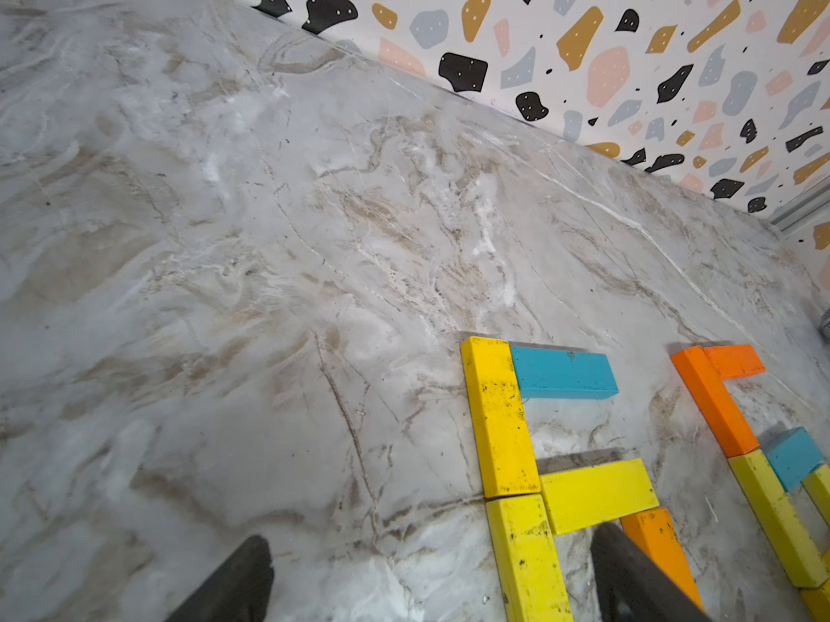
Query: In which direction and by how much should the end effector translate sideways to align with the blue block seen at (553, 373) (centimeters)?
Result: 9.2 centimeters right
Query: In which direction and by how much should the end effector translate sideways to align with the orange block seen at (733, 432) (centimeters)?
Result: 25.8 centimeters right
Query: What advance is still needed to bring the fingertips level with the blue block seen at (553, 373) (centimeters)?
Result: 15.2 centimeters
